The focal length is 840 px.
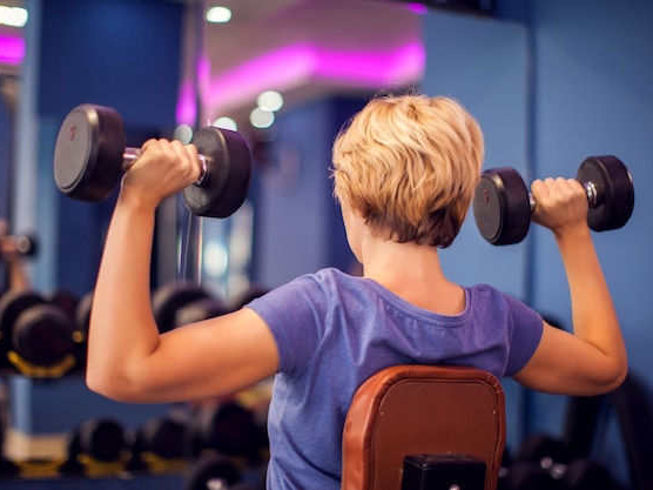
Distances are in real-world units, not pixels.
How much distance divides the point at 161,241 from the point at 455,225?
9.18ft

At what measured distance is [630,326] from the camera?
2524mm

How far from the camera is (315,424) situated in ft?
3.21

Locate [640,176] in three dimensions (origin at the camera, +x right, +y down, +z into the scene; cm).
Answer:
(93, -20, 247)

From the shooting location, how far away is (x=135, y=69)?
11.9 ft

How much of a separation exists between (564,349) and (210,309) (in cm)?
165

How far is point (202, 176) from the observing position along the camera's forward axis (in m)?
1.02

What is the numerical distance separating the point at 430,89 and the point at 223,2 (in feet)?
3.20

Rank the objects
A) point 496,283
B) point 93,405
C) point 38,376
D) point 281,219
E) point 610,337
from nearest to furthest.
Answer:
point 610,337 → point 38,376 → point 496,283 → point 93,405 → point 281,219

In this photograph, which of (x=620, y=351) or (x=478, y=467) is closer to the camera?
(x=478, y=467)

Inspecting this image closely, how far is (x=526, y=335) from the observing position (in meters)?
1.10

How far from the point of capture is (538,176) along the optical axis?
2985 mm

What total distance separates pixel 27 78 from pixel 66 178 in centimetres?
280

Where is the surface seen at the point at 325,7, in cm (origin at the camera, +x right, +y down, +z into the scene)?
(0, -123, 436)

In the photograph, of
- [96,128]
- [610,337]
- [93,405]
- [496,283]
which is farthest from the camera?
[93,405]

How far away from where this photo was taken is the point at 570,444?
257cm

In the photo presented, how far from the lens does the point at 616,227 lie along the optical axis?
1359 millimetres

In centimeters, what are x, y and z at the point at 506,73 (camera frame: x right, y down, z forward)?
(67, -63, 310)

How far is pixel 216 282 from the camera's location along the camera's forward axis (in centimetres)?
789

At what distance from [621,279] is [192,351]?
77.4 inches

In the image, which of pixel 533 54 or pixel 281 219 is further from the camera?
pixel 281 219

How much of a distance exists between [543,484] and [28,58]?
247 cm

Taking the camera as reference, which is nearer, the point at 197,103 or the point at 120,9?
the point at 197,103
